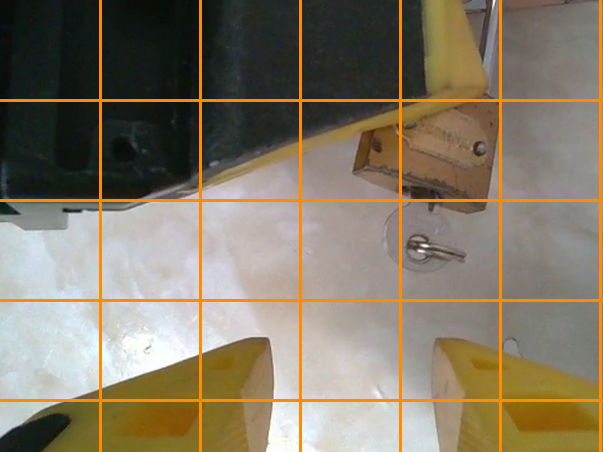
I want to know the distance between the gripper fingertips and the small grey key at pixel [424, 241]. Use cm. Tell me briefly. The small grey key at pixel [424, 241] is 3.0 cm away.
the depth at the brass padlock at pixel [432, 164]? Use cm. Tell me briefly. About 10.0 cm from the camera.
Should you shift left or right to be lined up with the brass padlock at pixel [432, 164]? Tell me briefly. Right for the brass padlock at pixel [432, 164].
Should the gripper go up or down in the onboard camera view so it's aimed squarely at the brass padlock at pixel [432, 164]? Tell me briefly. The gripper should go up.
